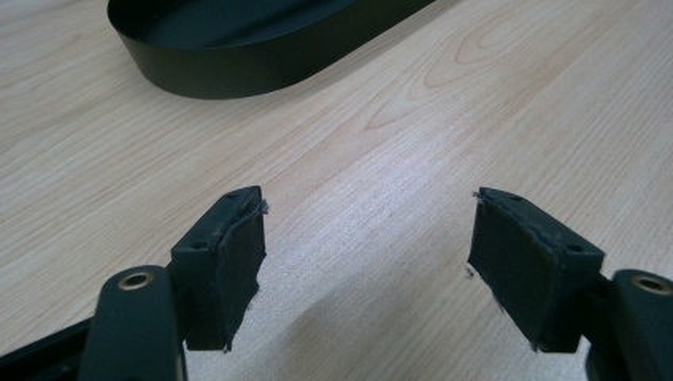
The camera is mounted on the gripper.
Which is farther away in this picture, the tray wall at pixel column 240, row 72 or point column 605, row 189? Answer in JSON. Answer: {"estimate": "tray wall at pixel column 240, row 72"}
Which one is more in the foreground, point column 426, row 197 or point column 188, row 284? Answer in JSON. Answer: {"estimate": "point column 188, row 284"}
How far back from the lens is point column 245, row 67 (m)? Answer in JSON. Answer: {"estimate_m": 0.181}
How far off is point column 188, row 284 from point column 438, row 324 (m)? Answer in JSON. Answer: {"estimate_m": 0.085}
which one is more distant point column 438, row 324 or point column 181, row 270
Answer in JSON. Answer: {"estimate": "point column 438, row 324"}
